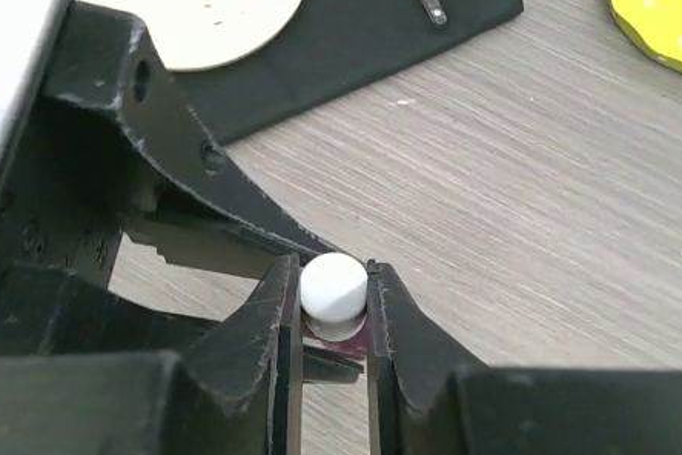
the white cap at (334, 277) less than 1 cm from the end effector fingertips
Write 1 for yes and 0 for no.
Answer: 0
